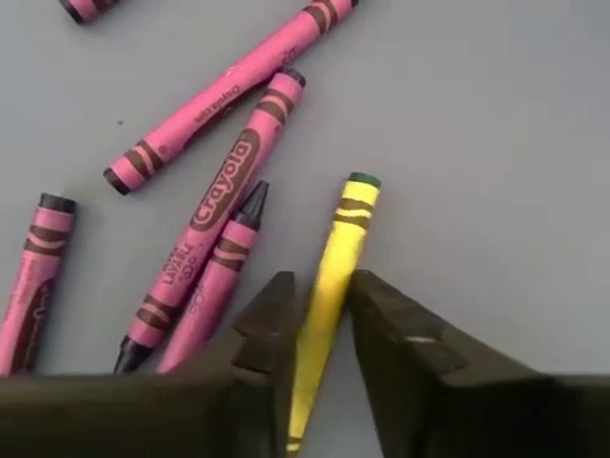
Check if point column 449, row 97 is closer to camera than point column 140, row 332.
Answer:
No
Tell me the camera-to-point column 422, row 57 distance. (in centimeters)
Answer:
11.8
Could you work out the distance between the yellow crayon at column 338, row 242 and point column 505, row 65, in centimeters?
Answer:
7.2
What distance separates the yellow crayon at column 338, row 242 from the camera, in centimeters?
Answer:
10.4
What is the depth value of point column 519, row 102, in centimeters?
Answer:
12.0
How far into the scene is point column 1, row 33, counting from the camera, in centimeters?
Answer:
10.6
